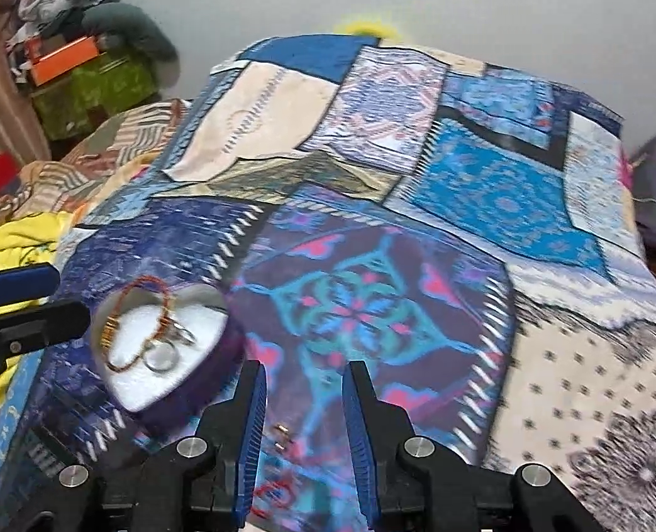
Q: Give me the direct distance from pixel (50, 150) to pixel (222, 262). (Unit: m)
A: 1.795 m
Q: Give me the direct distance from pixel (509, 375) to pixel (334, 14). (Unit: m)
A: 1.381 m
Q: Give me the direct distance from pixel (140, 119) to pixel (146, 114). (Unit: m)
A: 0.025 m
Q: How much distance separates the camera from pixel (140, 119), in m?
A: 0.973 m
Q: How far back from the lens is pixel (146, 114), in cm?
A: 98.1 cm
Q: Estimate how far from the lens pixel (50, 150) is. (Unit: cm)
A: 145.5 cm
